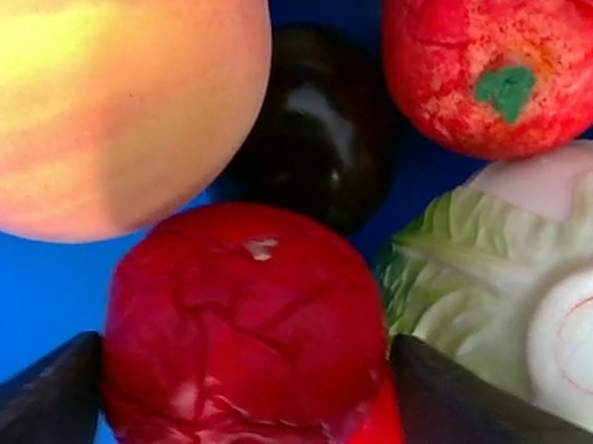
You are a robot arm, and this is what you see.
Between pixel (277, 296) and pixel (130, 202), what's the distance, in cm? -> That's roughly 3.3 cm.
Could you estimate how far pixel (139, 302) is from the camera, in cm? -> Somewhere near 12.0 cm.
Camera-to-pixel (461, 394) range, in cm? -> Around 10.4 cm.
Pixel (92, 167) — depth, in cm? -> Pixel (92, 167) sits about 10.7 cm away.
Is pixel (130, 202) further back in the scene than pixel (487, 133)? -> Nope.
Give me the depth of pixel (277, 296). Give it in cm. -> Around 11.7 cm.
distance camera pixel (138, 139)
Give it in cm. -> It's about 10.8 cm away.
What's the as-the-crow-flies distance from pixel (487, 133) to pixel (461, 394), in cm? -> About 6.8 cm.
